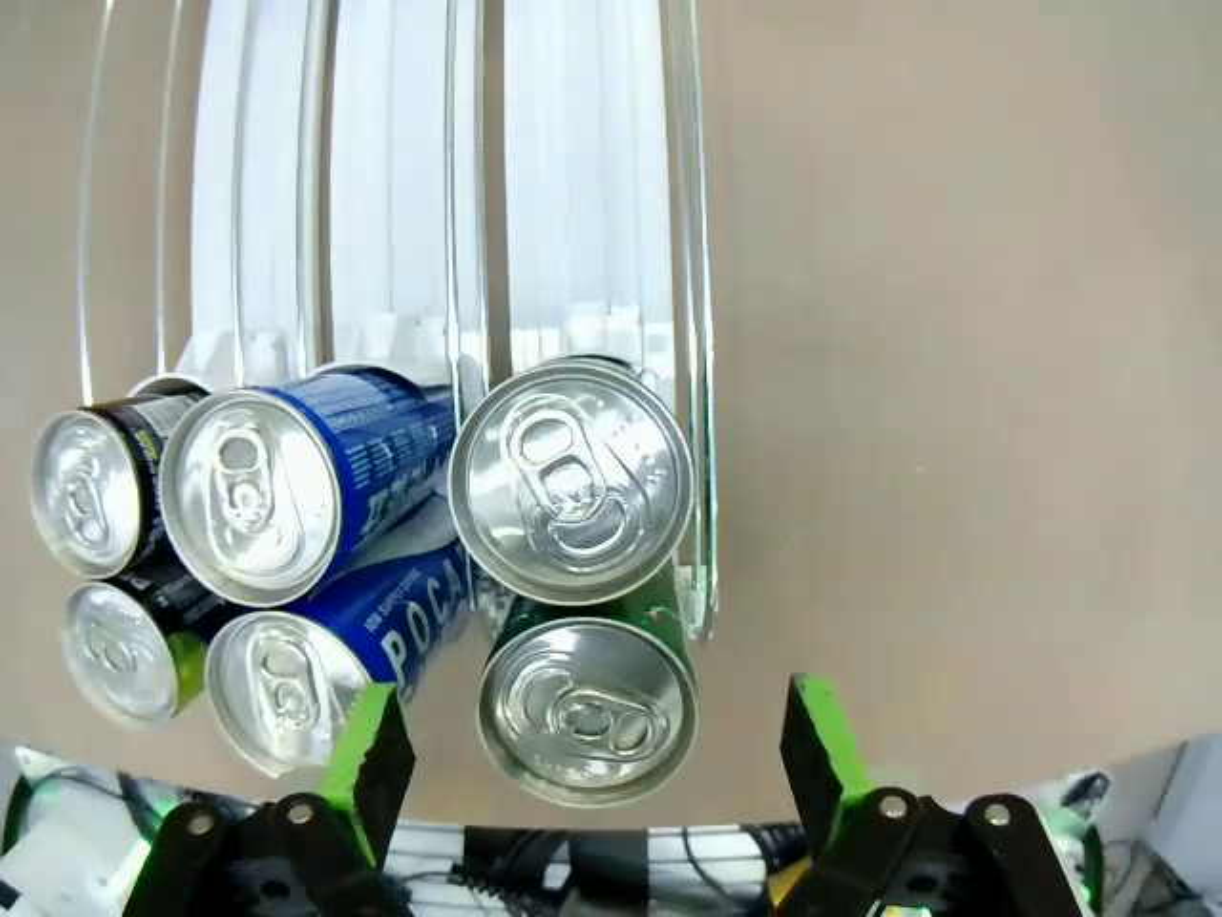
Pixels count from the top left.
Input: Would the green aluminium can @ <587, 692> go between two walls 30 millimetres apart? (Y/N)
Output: N
